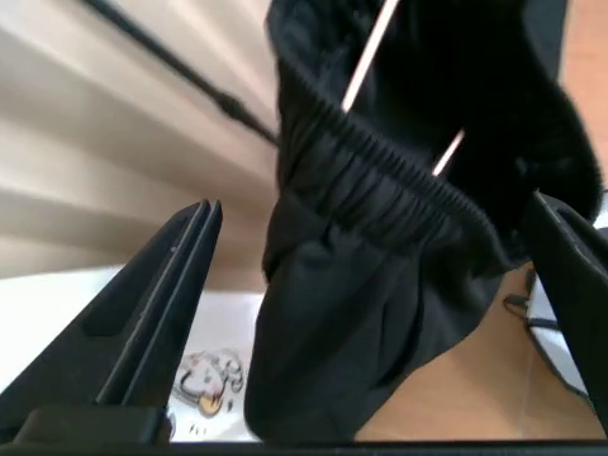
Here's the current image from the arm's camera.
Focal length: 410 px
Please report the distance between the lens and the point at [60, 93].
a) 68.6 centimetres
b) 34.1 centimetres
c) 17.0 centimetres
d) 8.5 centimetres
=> a)
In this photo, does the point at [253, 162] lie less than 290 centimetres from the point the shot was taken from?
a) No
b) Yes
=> b)
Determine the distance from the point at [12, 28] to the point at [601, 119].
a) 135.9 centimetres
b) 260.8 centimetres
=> a)
